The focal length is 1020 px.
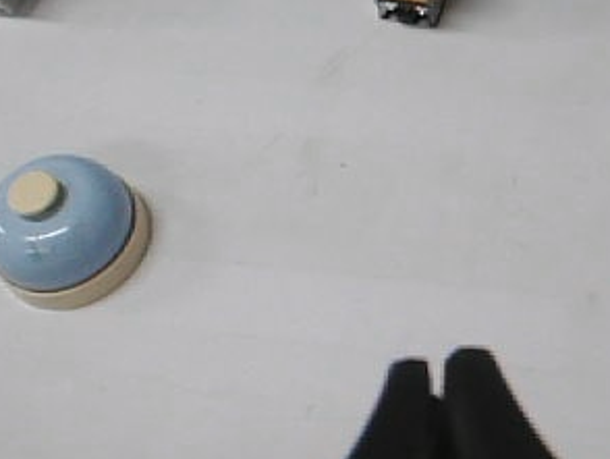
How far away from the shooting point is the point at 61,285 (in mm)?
421

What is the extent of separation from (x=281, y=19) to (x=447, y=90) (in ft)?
0.31

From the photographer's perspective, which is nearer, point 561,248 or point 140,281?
point 561,248

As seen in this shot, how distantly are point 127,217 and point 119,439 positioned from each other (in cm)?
8.8

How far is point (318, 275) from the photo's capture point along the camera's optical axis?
0.42 metres

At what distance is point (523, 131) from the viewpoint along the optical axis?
441 mm

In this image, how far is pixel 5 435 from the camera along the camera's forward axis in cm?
41.2

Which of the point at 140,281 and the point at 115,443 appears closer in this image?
the point at 115,443

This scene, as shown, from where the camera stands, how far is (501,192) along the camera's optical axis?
0.43m

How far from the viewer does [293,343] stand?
0.41 meters

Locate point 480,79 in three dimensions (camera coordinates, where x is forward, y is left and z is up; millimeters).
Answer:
(460, -80, 68)

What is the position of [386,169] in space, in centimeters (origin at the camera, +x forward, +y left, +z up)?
(44.4, -3.5, 2.6)

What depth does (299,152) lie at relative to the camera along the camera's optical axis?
45.6cm

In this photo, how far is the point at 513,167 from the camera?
433 millimetres

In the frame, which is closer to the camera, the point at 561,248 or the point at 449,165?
the point at 561,248

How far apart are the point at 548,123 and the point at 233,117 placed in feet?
0.47

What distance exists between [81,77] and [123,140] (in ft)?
0.15

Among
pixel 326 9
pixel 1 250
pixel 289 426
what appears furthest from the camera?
pixel 326 9

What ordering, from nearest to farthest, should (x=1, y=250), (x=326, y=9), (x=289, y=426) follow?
(x=289, y=426), (x=1, y=250), (x=326, y=9)

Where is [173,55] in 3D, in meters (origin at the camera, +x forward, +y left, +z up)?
(0.499, 0.063, 0.084)

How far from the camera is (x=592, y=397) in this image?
37.4cm

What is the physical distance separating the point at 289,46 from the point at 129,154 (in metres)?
0.09

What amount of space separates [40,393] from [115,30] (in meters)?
0.19
